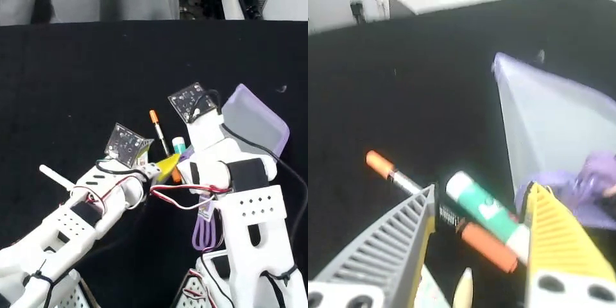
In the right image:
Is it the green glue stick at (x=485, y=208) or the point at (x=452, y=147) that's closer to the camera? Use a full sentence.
Between the point at (x=452, y=147) and the green glue stick at (x=485, y=208), the nearer to the camera turns out to be the green glue stick at (x=485, y=208).

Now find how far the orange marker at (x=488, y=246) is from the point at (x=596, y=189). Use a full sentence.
The segment joining the point at (x=596, y=189) and the orange marker at (x=488, y=246) has a length of 4.4 inches.

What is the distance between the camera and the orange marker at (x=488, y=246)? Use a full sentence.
Along the camera's viewing axis, the orange marker at (x=488, y=246) is 8.1 inches out.

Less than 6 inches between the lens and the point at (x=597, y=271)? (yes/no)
yes

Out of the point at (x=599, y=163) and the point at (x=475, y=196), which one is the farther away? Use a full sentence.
Comparing how far the point at (x=599, y=163) and the point at (x=475, y=196) are from the camera, the farther is the point at (x=475, y=196).

